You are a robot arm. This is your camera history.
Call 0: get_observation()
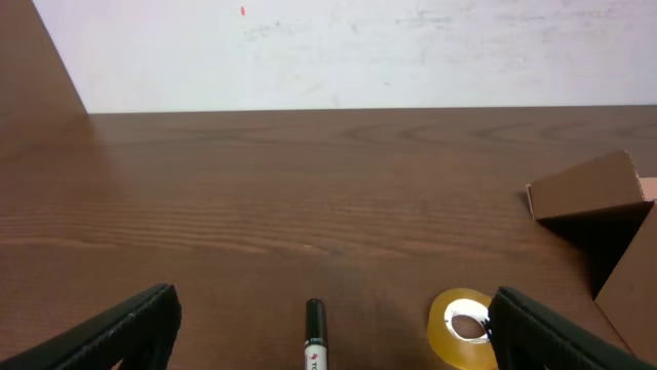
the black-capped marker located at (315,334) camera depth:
0.237 m
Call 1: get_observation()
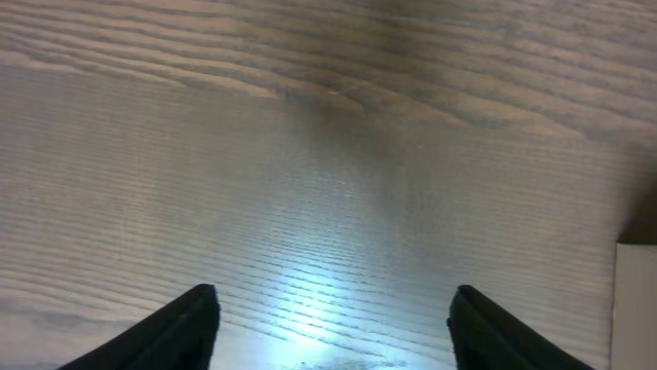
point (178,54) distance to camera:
0.254 m
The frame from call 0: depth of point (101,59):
0.605 m
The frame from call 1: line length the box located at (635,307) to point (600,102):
0.143 m
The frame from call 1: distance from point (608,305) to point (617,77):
0.165 m
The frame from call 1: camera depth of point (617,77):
0.236 m
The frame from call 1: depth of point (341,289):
0.252 m
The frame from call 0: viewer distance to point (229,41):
0.560 m
